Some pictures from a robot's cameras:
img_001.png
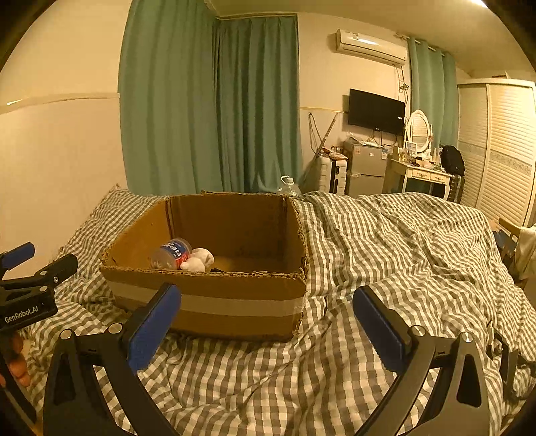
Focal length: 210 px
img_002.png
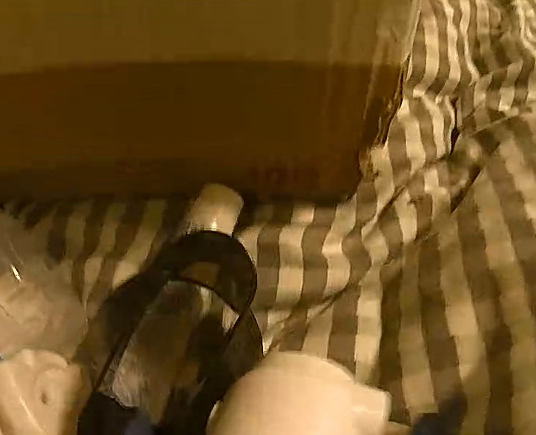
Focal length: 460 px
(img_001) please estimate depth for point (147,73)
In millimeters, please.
835
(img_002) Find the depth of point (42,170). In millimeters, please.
176
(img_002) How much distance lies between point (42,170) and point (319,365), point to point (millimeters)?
138
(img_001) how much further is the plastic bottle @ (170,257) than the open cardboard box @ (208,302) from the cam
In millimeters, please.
127
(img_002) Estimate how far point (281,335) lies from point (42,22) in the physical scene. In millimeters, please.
135
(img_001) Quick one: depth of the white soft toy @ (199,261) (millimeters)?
377
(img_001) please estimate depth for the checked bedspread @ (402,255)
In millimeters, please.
405
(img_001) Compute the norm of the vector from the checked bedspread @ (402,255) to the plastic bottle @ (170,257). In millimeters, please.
493
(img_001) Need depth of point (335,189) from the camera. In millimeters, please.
1946
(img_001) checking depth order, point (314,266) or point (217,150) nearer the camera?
point (314,266)
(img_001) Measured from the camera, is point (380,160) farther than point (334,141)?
nope
